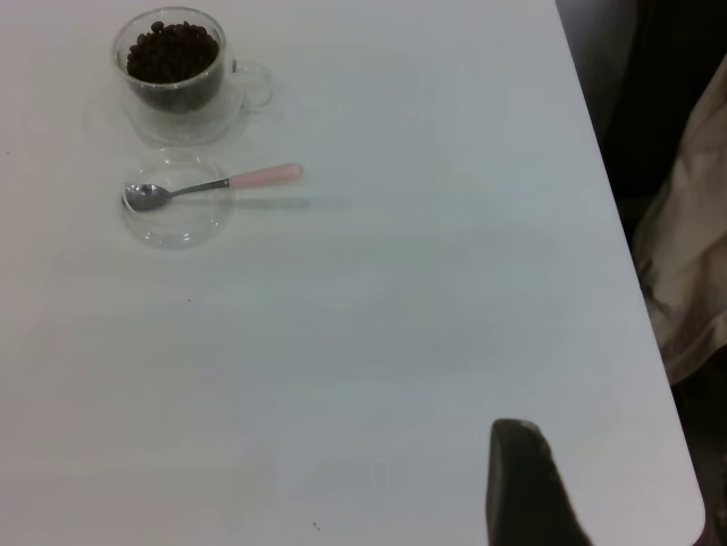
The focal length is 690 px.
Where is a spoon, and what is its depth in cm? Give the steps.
Location: (144, 198)
Opposite edges: (125, 199), (299, 176)
Size in pixels = √((299 - 125)² + (199 - 176)²) = 176 px
Physical size ≈ 13.8 cm
Distance = focal length · physical size / size in pixels = 690 · 13.8 / 176 = 54.1 cm
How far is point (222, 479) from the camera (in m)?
0.453
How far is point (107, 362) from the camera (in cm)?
48.9
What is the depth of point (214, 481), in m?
0.452
